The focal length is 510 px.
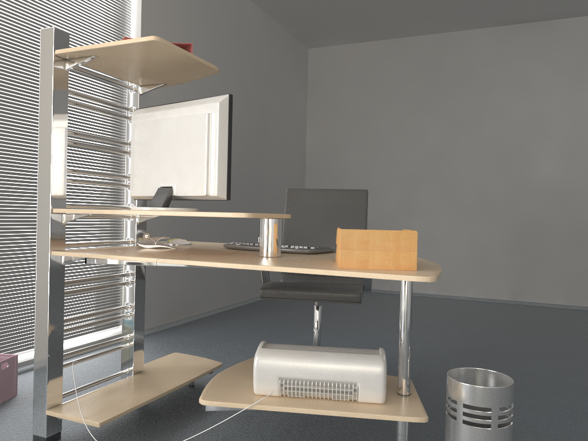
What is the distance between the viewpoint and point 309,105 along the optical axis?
640 centimetres

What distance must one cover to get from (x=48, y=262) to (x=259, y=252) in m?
0.79

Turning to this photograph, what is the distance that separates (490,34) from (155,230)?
165 inches

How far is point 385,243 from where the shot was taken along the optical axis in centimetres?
149

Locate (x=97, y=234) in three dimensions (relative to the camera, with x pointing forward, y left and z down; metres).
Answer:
(3.34, 1.29, 0.09)

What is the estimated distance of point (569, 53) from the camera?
5.25 m

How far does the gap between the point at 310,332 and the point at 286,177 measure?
8.03 ft

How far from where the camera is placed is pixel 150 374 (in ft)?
7.71

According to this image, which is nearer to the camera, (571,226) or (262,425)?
(262,425)

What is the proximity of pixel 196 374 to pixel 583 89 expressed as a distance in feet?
16.0

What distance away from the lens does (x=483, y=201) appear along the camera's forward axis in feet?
18.3

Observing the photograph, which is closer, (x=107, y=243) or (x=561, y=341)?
(x=107, y=243)

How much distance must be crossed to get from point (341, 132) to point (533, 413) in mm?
4388

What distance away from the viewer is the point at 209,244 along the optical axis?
2529 mm

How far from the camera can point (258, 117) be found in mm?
5218

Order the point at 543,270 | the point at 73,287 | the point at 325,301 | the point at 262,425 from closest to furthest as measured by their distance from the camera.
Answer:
the point at 262,425, the point at 325,301, the point at 73,287, the point at 543,270

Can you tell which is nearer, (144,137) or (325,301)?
(144,137)

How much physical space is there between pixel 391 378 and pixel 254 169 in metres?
3.52

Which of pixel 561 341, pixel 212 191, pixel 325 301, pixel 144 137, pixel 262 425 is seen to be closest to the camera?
pixel 212 191

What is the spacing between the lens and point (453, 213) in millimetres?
5710

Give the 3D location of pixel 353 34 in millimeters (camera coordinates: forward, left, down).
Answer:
(5860, -684, -2144)

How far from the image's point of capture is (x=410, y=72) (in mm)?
5903

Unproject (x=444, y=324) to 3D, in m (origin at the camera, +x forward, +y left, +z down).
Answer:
(4.30, -1.27, 0.87)
